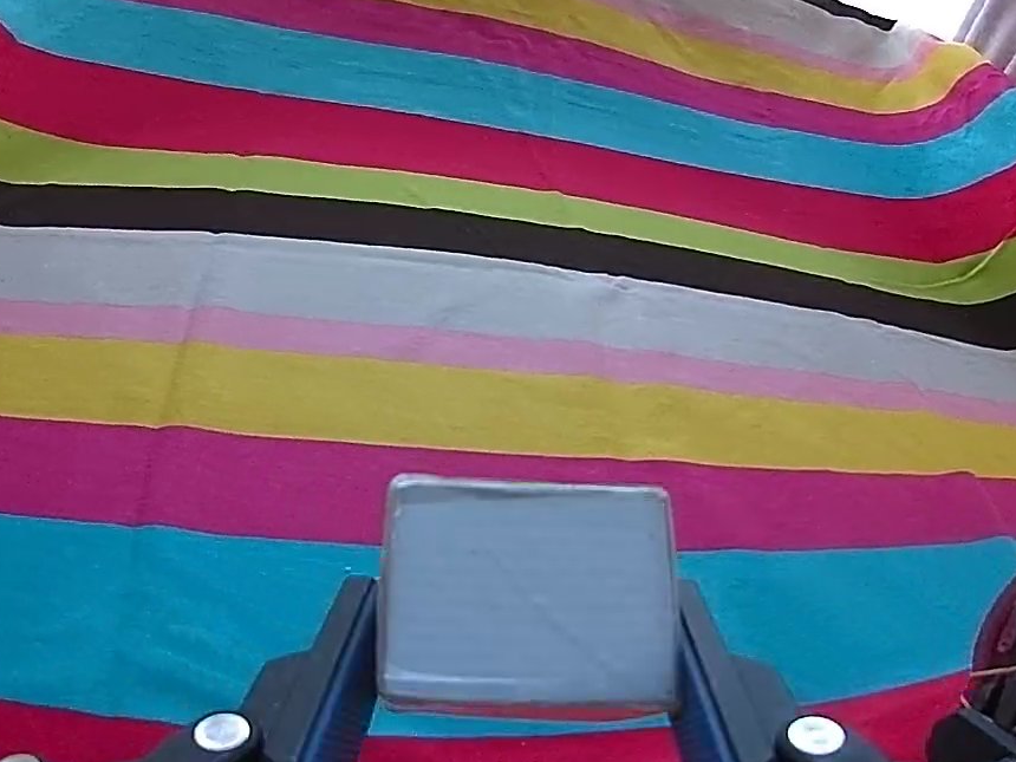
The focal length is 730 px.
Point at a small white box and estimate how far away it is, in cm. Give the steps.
Location: (534, 599)
Edge pixels: (382, 592), (676, 604)
Apparent span = √((676 - 382)² + (604 - 592)²) = 294 px
Physical span ≈ 4.2 cm
Depth = focal length · physical span / apparent span = 730 · 4.2 / 294 = 10.4 cm
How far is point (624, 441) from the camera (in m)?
0.278
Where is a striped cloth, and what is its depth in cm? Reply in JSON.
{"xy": [128, 221], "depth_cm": 30.4}
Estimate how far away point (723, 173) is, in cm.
49.0
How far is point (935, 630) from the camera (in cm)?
24.4
